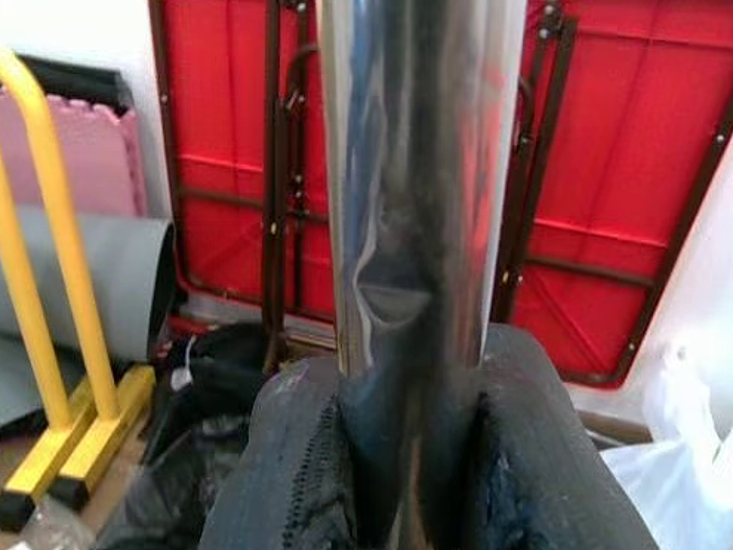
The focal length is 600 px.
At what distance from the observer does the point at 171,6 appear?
36.03 inches

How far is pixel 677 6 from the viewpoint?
75.6 centimetres

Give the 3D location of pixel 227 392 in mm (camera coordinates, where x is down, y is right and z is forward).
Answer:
(169, -202, 869)

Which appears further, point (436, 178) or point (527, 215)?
point (527, 215)

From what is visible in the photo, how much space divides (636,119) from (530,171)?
15.3 cm

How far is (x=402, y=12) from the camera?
70 mm

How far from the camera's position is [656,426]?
3.264 feet

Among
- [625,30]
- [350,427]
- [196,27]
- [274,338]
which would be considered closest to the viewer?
[350,427]

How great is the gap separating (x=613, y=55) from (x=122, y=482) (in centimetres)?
103.2

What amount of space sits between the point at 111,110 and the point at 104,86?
46 mm

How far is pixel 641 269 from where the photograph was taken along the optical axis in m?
0.94

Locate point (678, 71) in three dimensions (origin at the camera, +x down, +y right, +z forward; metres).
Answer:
(-0.264, 0.404, 0.794)

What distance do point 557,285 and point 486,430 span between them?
960mm

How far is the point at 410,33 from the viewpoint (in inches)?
2.81

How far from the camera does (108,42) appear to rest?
1.04 meters

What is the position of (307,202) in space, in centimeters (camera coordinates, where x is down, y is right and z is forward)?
(-12.4, -10.1, 102.1)

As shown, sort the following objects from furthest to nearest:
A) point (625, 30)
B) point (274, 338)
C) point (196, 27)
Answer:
1. point (274, 338)
2. point (196, 27)
3. point (625, 30)

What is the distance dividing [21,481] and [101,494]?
0.13 meters

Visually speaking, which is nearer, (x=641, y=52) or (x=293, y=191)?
(x=641, y=52)

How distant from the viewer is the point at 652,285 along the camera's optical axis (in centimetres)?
94.1

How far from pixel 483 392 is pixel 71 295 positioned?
990mm

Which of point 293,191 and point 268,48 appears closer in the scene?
point 268,48

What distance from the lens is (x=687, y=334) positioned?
1051mm
